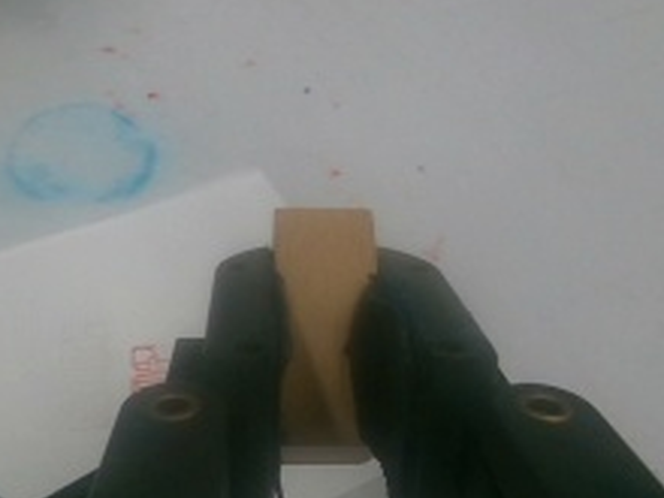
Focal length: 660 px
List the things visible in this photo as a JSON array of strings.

["black gripper fingers", "brown wooden block", "white sheet", "blue ring-shaped mark", "red marks", "pale surface"]

Order pixel (297, 164) and the wooden block at (324, 321) by distance to the camera: which is closest?

wooden block at (324, 321)

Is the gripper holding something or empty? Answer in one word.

Holding

For the log: distance between the wooden block at (324, 321) and pixel (182, 67) (cm)? Just the number.

17.8

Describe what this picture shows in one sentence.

A black two-fingered gripper holds a light brown wooden block above a pale surface with a blue ring-shaped mark, small reddish and dark specks, and a white sheet that looks like paper.

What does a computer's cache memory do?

It keeps frequently used data close to the processor so that it can be reached more quickly.

